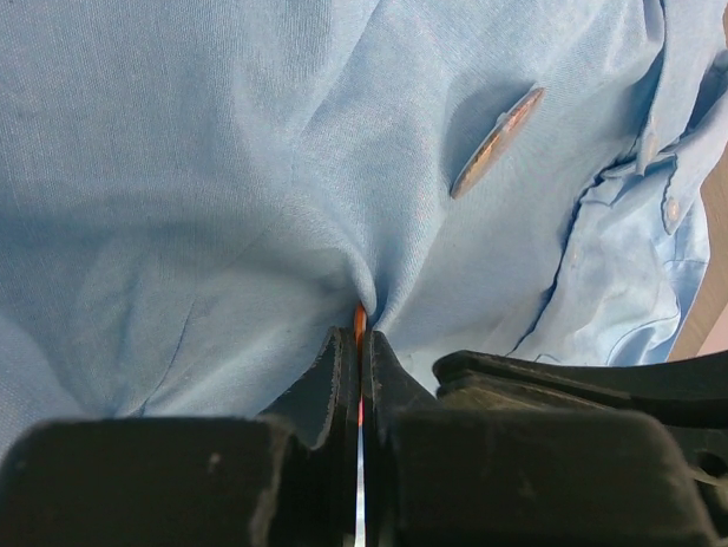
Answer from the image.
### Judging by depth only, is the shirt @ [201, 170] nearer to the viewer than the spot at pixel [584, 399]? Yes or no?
yes

